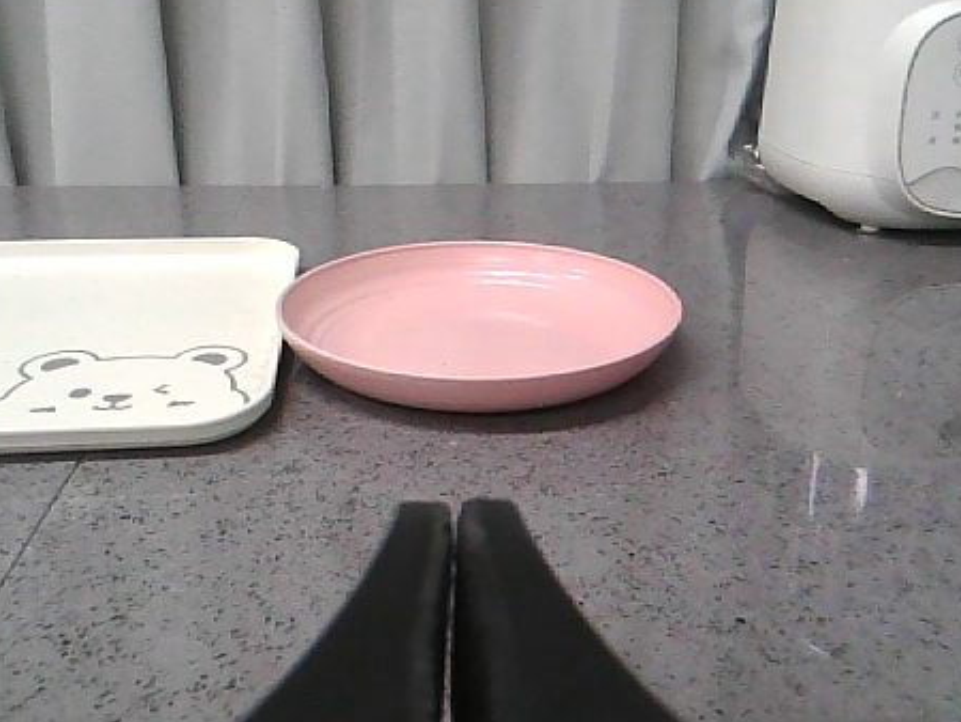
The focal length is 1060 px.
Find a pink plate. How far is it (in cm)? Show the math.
Position in the image: (436, 325)
Endpoints: (282, 326), (675, 326)
Span in the image = 675 - 282 = 393 px
Physical span: about 18.8 cm
Depth = focal length * physical span / span in the image = 1060 * 18.8 / 393 = 50.7 cm
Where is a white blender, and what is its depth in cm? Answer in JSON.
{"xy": [949, 69], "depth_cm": 66.0}
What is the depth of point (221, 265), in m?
0.646
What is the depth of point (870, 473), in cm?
41.7
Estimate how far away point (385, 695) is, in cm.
7.8
